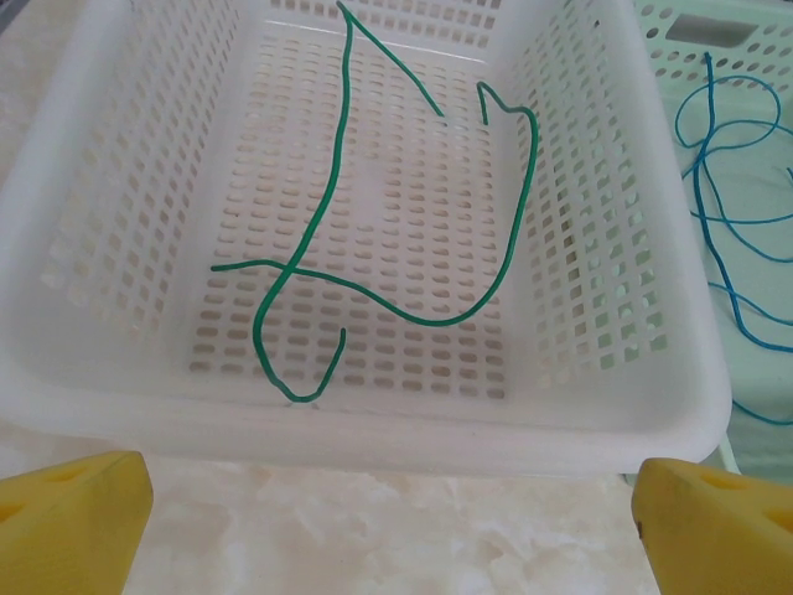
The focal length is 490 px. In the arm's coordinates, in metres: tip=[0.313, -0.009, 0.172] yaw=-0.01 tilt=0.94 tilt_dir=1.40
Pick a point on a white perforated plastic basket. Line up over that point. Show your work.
White perforated plastic basket: pixel (372, 433)
Where the gripper would land: (320, 518)
Offset right in the picture ≈ 0.005 m
Offset up in the picture ≈ 0.020 m
Picture right, in the arm's axes = (cos(yaw), sin(yaw)) = (cos(-0.01), sin(-0.01)) = (1.000, -0.010)
Picture up, in the arm's axes = (-sin(yaw), cos(yaw)) = (0.010, 1.000)
Move = offset right × picture right + offset up × picture up = 0.005 × (1.000, -0.010) + 0.020 × (0.010, 1.000) = (0.005, 0.020) m
Target = tip + move = (0.313, -0.009) + (0.005, 0.020) = (0.318, 0.011) m
Length of the move = √(0.005² + 0.020²) = 0.021 m
Lined up before the move (within 0.02 m)? 0.021 ≥ 0.02, so no
